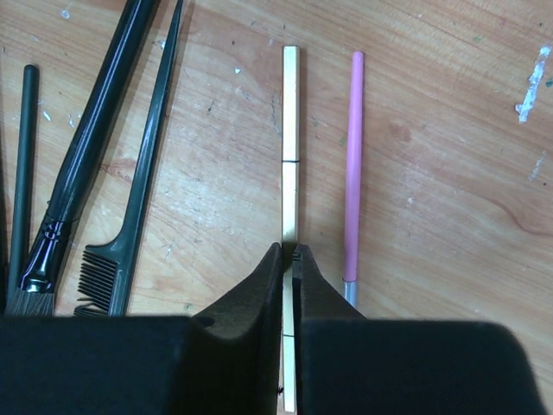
Operator: Tell me if the tan brush at x=290, y=147 is nearer to the camera than 70 mm. Return a boolean.
Robot: False
Operator: So how far away from us is the comb at x=130, y=216 in this picture?
Robot: About 161 mm
Operator: Check: the table at x=506, y=174 nearer than 80 mm to camera? Return a boolean.
Robot: False
Operator: How far away from the viewer does the pink brush at x=354, y=164 sit?
Robot: About 136 mm
Operator: Estimate the camera's range to point x=448, y=62.
Robot: About 123 mm
Operator: Give me the depth of point x=207, y=159.
Robot: About 149 mm
Operator: Which object lies further away from the lens, point x=244, y=270 or point x=193, y=377?
Robot: Point x=244, y=270
Operator: Find the depth of point x=472, y=284.
Robot: About 141 mm
